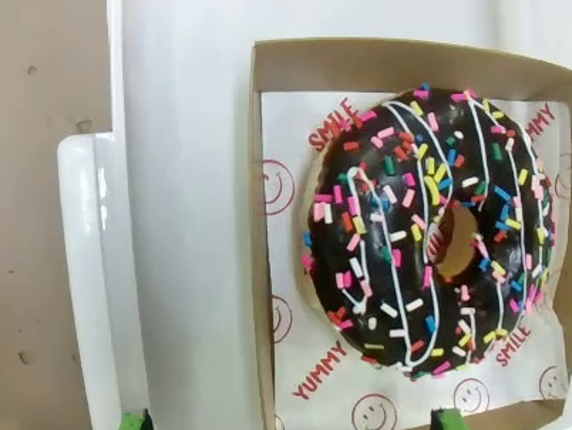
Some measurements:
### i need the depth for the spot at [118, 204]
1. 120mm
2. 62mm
1

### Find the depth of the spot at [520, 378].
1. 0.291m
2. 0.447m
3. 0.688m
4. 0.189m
4

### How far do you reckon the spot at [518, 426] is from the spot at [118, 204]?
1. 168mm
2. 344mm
1

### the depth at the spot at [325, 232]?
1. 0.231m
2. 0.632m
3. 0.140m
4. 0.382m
3

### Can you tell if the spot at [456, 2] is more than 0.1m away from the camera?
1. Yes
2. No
1

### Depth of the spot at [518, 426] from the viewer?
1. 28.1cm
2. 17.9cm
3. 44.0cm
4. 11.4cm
2

